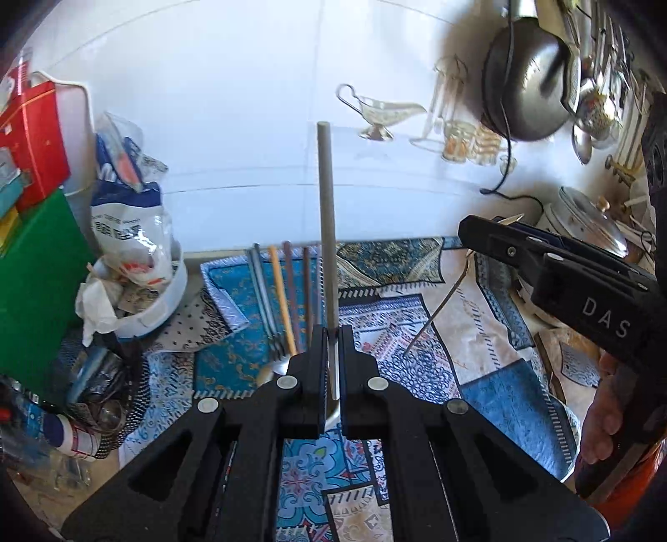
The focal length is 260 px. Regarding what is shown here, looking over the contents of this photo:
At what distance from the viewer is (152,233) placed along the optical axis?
0.26 meters

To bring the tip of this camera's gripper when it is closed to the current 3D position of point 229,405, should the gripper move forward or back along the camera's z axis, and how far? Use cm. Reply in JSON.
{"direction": "back", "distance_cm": 6.2}

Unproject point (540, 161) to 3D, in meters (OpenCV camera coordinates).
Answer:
(0.443, -0.230, 0.379)

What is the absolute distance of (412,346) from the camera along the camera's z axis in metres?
0.39

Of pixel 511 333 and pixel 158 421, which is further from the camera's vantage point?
pixel 511 333

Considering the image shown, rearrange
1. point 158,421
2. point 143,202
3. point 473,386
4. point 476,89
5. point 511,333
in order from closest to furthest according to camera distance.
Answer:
1. point 143,202
2. point 158,421
3. point 476,89
4. point 473,386
5. point 511,333

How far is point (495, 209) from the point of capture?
0.47m

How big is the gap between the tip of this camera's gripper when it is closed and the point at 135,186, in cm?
24.4

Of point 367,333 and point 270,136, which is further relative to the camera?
point 367,333

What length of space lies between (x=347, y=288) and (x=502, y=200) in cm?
38.1

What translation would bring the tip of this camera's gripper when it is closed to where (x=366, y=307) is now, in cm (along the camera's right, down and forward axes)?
(5.5, 3.3, 30.8)

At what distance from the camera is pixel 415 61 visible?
0.25 meters

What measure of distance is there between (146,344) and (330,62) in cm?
44.9

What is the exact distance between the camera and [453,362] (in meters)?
0.37

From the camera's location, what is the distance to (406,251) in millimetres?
487

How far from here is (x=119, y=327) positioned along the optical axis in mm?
238

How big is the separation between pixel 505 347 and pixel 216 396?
0.50 m

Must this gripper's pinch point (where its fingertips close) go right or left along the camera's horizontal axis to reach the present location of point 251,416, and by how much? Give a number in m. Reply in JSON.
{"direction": "left", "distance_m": 0.024}

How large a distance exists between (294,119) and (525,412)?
599mm

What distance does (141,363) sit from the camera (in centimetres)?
25.5

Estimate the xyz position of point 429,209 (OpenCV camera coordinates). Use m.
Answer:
(0.175, -0.110, 0.443)

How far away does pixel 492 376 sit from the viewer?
1.174 feet

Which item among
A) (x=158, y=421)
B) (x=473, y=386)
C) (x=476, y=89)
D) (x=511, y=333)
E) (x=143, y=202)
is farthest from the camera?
(x=511, y=333)

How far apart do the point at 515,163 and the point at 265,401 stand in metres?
0.55

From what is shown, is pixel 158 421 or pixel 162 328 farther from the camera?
pixel 162 328

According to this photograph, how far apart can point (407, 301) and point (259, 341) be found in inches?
10.63

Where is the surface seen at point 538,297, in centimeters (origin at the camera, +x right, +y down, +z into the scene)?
(7.0, 1.0, 6.7)
